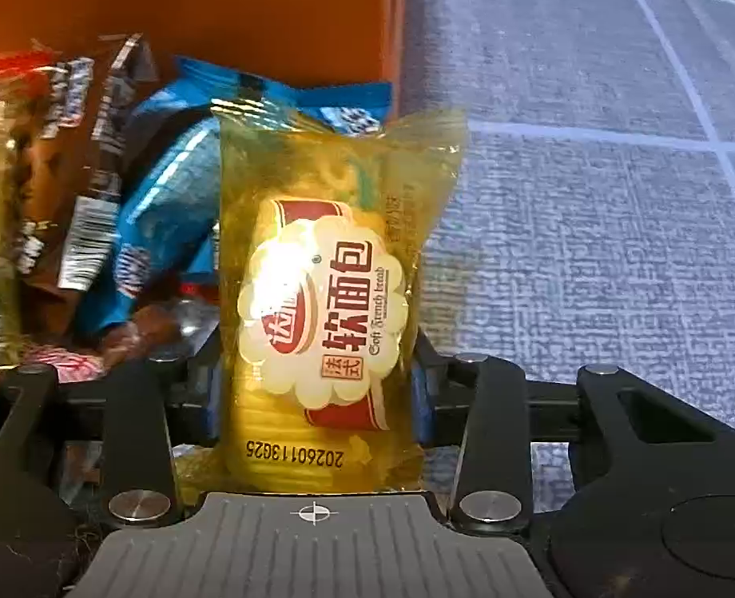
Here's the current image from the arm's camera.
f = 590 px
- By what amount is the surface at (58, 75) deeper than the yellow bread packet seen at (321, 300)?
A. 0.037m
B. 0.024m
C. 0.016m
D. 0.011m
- A
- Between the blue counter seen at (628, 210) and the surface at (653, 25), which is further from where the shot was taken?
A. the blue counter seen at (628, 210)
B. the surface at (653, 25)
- B
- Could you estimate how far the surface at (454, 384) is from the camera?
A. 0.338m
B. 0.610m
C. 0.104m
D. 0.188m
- C
